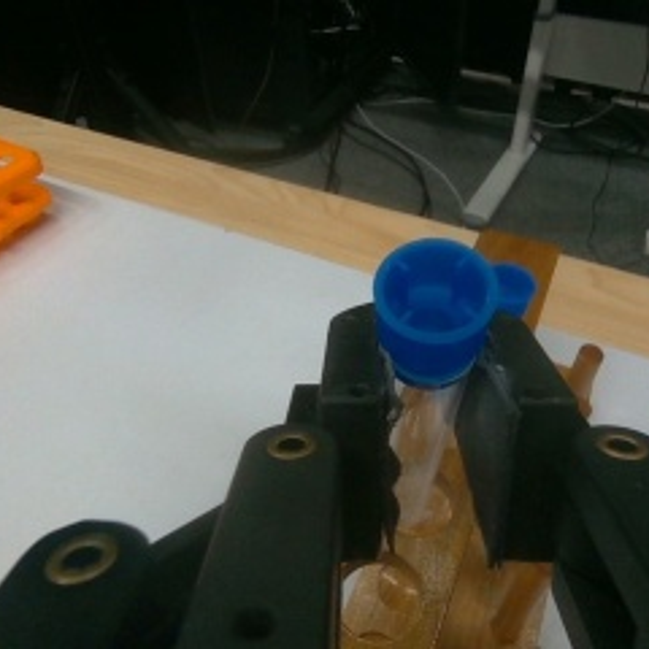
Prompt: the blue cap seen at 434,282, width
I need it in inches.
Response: 0.6

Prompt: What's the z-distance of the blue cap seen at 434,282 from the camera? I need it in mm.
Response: 83

